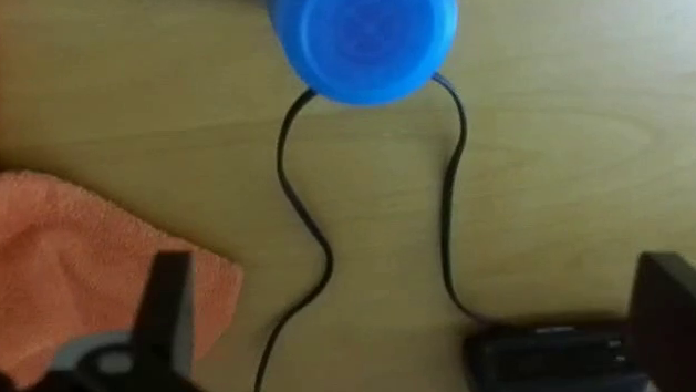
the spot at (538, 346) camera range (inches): 18.6
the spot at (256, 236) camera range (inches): 17.3
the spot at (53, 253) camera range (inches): 15.4
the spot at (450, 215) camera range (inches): 17.5
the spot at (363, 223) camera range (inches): 17.4
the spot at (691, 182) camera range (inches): 17.8
